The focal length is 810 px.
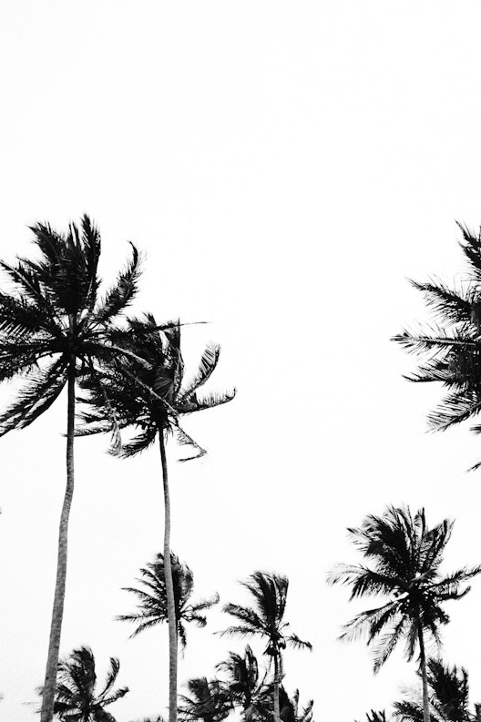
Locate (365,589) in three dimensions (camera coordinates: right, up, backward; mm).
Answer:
(4065, -7427, -25522)

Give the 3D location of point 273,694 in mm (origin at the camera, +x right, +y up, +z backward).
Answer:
(1236, -12534, -29396)

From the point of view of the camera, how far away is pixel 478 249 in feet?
56.4

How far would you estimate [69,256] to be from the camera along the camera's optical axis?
56.8ft

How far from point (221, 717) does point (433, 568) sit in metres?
16.9

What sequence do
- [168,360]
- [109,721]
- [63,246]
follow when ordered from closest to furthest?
[63,246] < [168,360] < [109,721]

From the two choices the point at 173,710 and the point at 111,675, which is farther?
the point at 111,675

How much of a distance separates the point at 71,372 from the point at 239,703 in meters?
19.8

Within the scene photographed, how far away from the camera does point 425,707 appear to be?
23.8 m

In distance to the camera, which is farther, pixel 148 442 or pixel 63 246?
pixel 148 442

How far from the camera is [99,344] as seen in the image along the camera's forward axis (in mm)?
17860

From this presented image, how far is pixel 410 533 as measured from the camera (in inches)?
998

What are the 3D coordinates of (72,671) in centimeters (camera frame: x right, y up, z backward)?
(-746, -1380, -3533)

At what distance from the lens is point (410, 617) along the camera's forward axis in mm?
25452

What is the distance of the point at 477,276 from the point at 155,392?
25.5 ft

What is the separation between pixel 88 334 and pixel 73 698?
2345cm

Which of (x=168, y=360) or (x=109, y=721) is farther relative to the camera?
(x=109, y=721)

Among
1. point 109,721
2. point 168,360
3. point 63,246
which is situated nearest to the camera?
point 63,246

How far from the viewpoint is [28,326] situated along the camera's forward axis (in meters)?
17.4

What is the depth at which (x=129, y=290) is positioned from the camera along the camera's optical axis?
723 inches

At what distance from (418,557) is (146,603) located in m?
9.05

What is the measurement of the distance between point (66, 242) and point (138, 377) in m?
4.14

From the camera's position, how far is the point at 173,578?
958 inches
